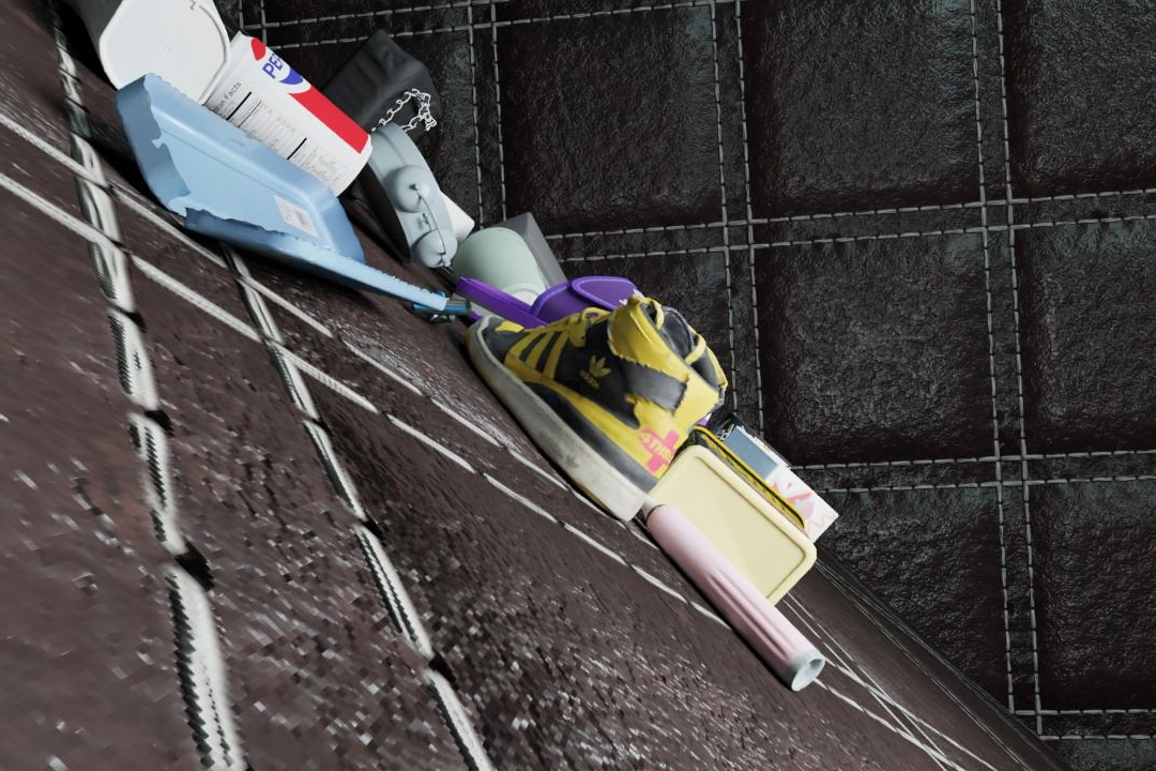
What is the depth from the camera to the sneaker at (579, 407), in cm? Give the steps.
Opposite edges: (470, 324), (645, 501)
Physical span parallel to the image plane ≈ 17.1 cm
Span in the image = sqrt((645 - 470)^2 + (501 - 324)^2) = 249 px
Focal length ≈ 980 px
Depth = focal length * physical span / span in the image = 980 * 17.1 / 249 = 67.3 cm
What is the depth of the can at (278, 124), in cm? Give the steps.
Opposite edges: (223, 67), (365, 164)
Physical span parallel to the image plane ≈ 13.8 cm
Span in the image = sqrt((365 - 223)^2 + (164 - 67)^2) = 172 px
Depth = focal length * physical span / span in the image = 980 * 13.8 / 172 = 78.6 cm
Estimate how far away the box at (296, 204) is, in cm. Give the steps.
Opposite edges: (115, 94), (457, 314)
Physical span parallel to the image plane ≈ 20.8 cm
Span in the image = sqrt((457 - 115)^2 + (314 - 94)^2) = 407 px
Depth = focal length * physical span / span in the image = 980 * 20.8 / 407 = 50.1 cm
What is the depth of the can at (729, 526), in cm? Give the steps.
Opposite edges: (669, 466), (810, 568)
Physical span parallel to the image plane ≈ 13.2 cm
Span in the image = sqrt((810 - 669)^2 + (568 - 466)^2) = 174 px
Depth = focal length * physical span / span in the image = 980 * 13.2 / 174 = 74.3 cm
